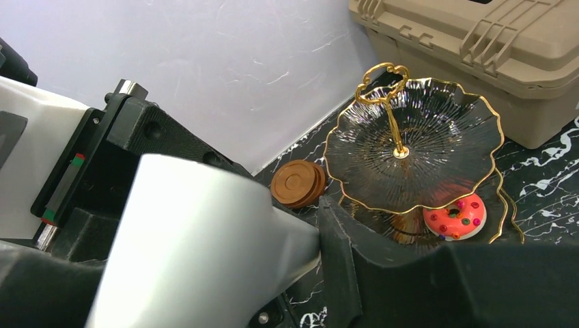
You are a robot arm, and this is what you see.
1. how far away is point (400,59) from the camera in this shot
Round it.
around 0.64 m
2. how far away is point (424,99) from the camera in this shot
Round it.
around 0.32 m
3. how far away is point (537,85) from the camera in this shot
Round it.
around 0.35 m
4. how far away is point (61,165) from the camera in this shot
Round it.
around 0.12 m
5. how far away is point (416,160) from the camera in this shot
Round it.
around 0.30 m
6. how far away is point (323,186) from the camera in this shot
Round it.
around 0.63 m
